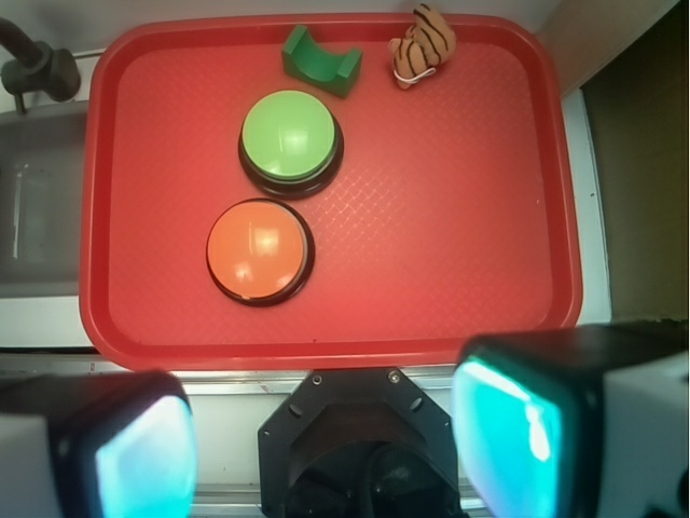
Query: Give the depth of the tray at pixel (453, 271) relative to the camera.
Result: The depth is 29.4 cm.
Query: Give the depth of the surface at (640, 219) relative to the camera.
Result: The depth is 26.5 cm.
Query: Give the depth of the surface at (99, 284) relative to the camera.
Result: The depth is 28.0 cm.
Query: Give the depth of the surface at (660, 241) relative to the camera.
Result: The depth is 24.8 cm.
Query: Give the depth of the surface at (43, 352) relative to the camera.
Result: The depth is 28.9 cm.
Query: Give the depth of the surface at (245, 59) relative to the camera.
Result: The depth is 30.5 cm.
